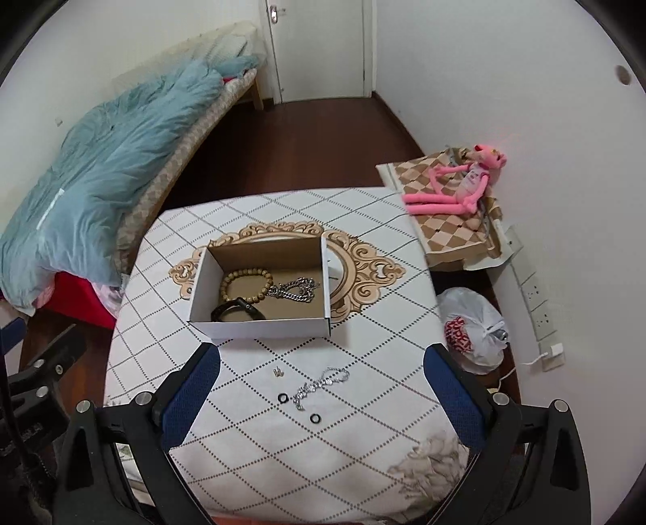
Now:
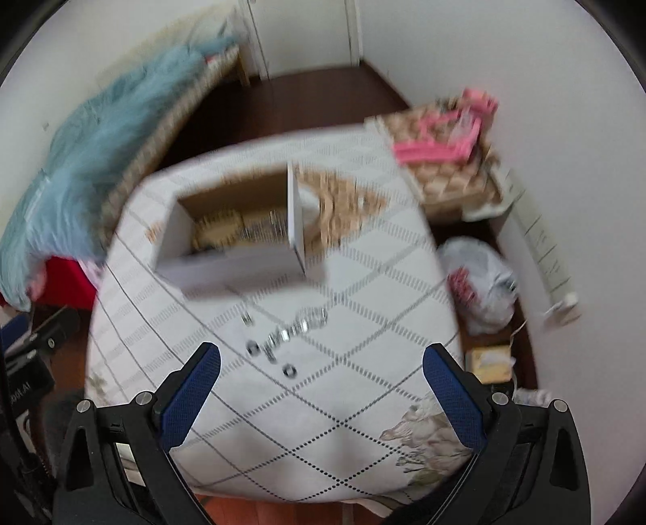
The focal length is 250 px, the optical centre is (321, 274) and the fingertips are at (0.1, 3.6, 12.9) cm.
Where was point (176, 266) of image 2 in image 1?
[209, 321]
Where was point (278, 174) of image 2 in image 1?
[308, 240]
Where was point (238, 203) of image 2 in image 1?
[267, 261]
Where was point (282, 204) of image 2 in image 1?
[309, 268]
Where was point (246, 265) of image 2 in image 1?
[278, 327]
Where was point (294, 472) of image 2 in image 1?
[315, 499]
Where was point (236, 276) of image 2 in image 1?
[268, 335]
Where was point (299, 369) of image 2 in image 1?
[323, 417]
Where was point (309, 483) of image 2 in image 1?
[327, 507]
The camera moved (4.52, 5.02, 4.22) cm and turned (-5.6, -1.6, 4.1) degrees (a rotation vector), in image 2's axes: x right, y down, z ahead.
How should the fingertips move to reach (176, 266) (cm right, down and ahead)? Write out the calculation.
Same point in image 1: (209, 321)
Lens distortion: too large to triangulate
Estimated depth ~ 24.2 cm
Right of the camera ~ -16.0 cm
Down from the camera ~ -0.8 cm
Offset = (right, down, depth) - fingertips = (-16.0, -0.8, 24.2) - (0.1, 3.6, 12.9) = (-16.1, -4.4, 11.3) cm
Between the fingers? no
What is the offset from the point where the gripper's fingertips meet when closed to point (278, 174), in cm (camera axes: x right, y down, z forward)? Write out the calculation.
Same point in image 1: (308, 240)
Lens distortion: too large to triangulate
Estimated depth ~ 29.3 cm
Right of the camera ~ -5.4 cm
Down from the camera ~ -12.5 cm
Offset = (right, down, depth) - fingertips = (-5.4, -12.5, 29.3) - (0.1, 3.6, 12.9) = (-5.5, -16.1, 16.4) cm
Between the fingers? no
